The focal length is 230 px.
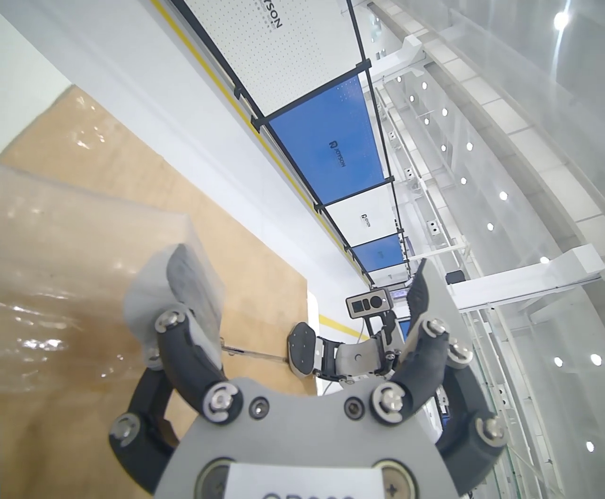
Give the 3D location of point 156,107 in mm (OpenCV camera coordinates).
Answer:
(-811, -763, 1155)

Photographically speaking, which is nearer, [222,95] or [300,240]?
[222,95]

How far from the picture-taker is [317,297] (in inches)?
98.36

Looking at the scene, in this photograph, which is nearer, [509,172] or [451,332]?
[451,332]

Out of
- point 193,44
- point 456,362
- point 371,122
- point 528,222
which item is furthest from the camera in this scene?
point 528,222

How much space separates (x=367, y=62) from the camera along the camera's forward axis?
69.90 inches

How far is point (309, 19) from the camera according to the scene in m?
1.52

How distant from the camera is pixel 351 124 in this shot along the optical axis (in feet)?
7.32

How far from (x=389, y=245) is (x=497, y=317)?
10.960 feet

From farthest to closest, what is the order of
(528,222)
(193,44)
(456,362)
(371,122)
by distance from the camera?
1. (528,222)
2. (371,122)
3. (193,44)
4. (456,362)

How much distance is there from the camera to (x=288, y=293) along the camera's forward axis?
0.29 metres

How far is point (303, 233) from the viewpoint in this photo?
2607 mm

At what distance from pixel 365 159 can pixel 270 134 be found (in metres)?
1.10

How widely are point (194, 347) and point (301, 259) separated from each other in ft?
7.63

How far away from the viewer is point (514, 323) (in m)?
4.66

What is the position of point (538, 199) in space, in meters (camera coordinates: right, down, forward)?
(4.167, -0.904, 3.807)

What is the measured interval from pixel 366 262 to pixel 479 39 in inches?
200.01

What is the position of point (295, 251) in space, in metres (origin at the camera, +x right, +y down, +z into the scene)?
(-0.125, 0.020, 2.285)

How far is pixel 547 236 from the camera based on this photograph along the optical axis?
3655 mm

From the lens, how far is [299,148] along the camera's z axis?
243.0cm

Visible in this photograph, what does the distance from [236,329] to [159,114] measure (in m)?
1.45

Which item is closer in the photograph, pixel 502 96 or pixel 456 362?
pixel 456 362

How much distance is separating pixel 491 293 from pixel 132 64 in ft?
17.83
